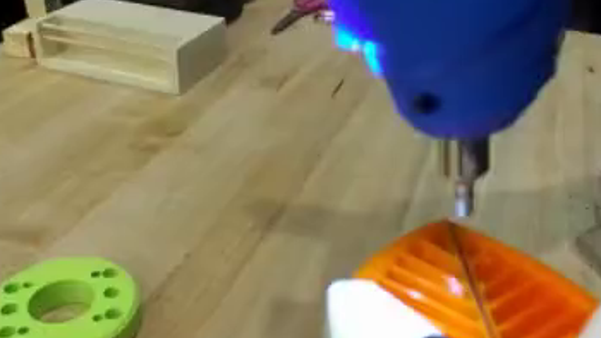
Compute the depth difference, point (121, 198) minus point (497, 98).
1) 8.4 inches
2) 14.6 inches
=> 2
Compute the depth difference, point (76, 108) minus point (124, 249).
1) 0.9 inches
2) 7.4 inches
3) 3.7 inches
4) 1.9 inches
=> 2
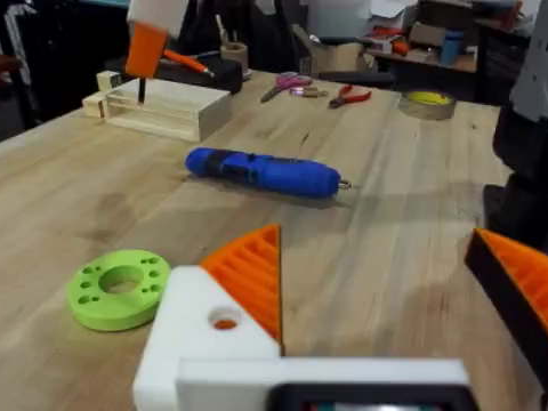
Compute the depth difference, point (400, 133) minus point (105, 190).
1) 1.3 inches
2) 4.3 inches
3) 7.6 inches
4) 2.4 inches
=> 3
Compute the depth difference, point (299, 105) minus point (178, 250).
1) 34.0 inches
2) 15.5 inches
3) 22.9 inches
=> 2
